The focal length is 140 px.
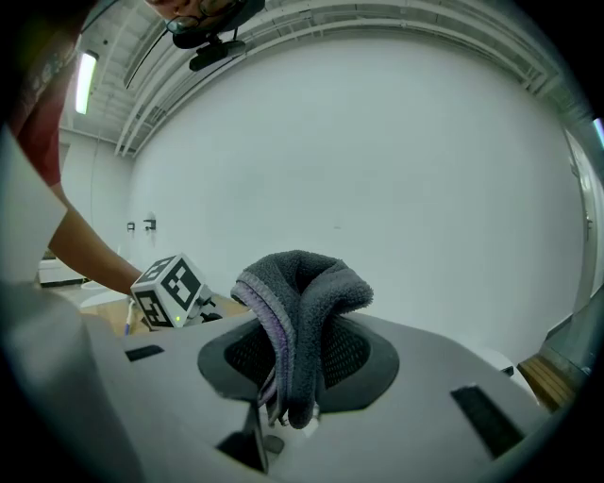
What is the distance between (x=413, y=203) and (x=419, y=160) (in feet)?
0.602

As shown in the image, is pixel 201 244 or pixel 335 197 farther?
pixel 201 244

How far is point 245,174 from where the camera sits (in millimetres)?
652

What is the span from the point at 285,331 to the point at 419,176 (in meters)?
0.646

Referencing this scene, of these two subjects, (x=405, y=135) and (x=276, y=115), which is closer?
(x=405, y=135)

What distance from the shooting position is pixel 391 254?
46.3cm

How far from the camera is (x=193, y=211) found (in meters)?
0.784

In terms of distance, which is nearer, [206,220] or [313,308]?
[313,308]

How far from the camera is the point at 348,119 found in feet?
1.650

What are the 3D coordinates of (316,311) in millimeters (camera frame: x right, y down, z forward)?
(7, 40, 72)

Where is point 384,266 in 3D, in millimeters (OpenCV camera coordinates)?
(297, 102, 470)

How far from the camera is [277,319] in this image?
0.220 feet

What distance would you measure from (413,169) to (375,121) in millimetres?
269

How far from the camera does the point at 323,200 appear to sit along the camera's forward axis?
53.9cm

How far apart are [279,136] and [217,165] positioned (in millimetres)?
421

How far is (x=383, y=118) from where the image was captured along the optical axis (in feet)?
1.500

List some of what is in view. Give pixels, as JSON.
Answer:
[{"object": "bunched grey cloth", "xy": [303, 288]}]

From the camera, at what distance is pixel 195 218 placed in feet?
2.543
